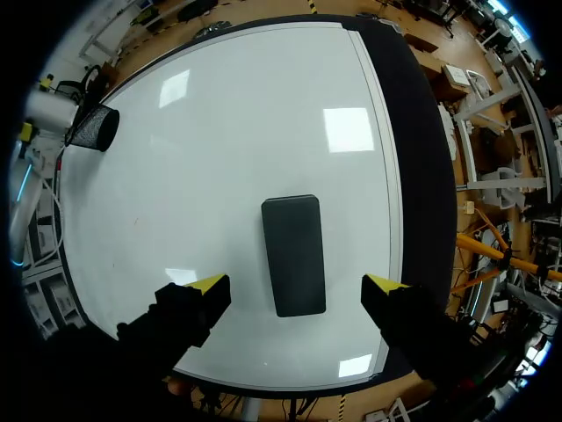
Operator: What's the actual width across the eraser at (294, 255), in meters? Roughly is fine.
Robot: approximately 0.05 metres
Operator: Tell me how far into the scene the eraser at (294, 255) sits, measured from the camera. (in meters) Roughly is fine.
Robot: approximately 0.15 metres
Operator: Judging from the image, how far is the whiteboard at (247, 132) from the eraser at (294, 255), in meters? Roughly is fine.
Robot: approximately 0.13 metres
